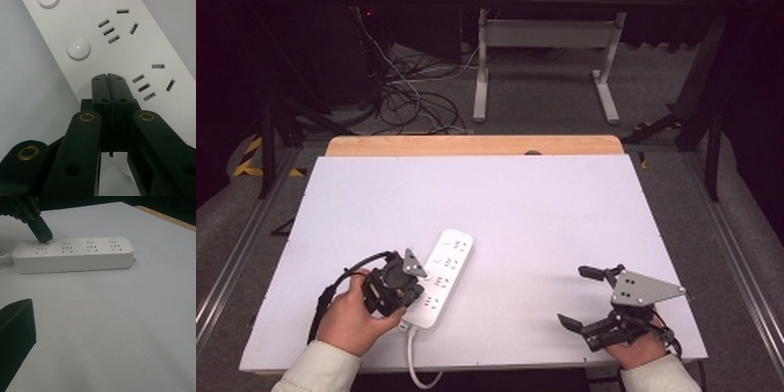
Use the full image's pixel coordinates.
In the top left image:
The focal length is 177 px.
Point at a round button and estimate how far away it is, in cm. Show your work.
Pixel: (78, 48)
Edge pixels: (71, 57), (86, 41)
Span in the image = √((86 - 71)² + (57 - 41)²) = 22 px
Real span ≈ 1.4 cm
Depth = focal length × real span / span in the image = 177 × 1.4 / 22 = 11.3 cm
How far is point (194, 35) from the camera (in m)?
0.137
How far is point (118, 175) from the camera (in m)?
0.130
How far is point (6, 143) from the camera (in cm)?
14.1
